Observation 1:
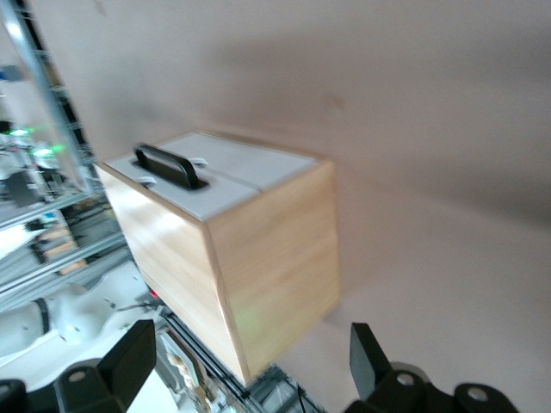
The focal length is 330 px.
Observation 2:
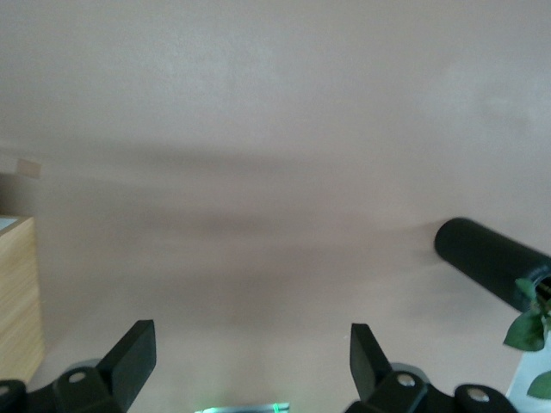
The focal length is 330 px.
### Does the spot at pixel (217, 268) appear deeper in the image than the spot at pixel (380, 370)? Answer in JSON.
{"answer": true}

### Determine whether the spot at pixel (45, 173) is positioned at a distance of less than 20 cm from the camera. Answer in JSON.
{"answer": false}

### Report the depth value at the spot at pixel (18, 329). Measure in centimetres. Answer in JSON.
{"answer_cm": 47.0}

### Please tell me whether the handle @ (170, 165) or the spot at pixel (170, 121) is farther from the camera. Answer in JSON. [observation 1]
{"answer": "spot at pixel (170, 121)"}

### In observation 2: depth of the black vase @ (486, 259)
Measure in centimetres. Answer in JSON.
{"answer_cm": 51.8}

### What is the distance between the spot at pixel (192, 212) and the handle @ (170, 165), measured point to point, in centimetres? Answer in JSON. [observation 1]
{"answer_cm": 12.5}

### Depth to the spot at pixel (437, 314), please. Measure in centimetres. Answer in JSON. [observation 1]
{"answer_cm": 42.1}

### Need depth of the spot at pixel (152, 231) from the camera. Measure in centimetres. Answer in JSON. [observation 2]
{"answer_cm": 53.0}

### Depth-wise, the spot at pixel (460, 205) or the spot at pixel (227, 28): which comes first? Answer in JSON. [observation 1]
{"answer": "spot at pixel (460, 205)"}

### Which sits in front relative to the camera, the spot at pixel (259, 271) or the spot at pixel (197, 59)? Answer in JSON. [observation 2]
{"answer": "spot at pixel (197, 59)"}

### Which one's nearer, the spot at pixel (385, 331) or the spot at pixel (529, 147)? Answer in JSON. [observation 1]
{"answer": "spot at pixel (529, 147)"}

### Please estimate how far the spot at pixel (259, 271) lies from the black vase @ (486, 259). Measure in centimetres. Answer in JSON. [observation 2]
{"answer_cm": 36.8}

